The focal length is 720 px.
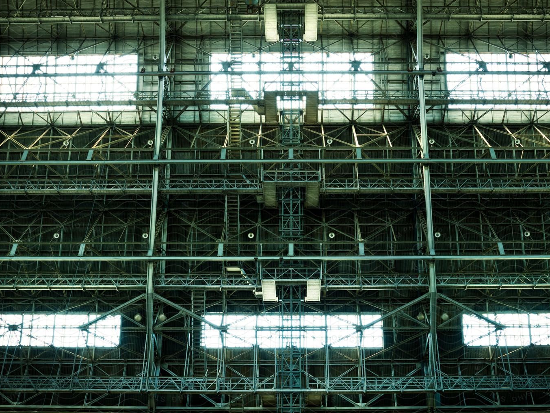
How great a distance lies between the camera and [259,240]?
29024 millimetres

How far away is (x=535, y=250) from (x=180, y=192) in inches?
580

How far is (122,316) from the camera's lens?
2904 centimetres

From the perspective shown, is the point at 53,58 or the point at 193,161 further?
the point at 53,58

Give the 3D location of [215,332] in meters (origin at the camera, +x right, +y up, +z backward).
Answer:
(-2.34, -4.99, -28.54)

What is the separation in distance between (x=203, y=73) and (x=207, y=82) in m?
3.32

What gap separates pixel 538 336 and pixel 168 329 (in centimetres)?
1461

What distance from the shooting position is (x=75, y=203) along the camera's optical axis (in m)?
30.0

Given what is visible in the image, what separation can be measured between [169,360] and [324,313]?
631 centimetres

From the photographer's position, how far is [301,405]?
25053 mm

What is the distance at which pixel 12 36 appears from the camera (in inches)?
1245

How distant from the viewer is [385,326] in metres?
28.5

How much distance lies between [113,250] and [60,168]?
4.23 meters

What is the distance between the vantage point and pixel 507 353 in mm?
27786

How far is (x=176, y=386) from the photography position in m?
26.1

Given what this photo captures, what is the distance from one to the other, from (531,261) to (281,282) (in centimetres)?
1065

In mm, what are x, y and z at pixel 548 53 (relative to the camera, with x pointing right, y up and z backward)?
(11997, 6671, -31204)

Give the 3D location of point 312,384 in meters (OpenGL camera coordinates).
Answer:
(1.46, -6.90, -27.90)

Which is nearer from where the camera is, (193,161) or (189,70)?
(193,161)

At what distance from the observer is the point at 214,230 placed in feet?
96.8
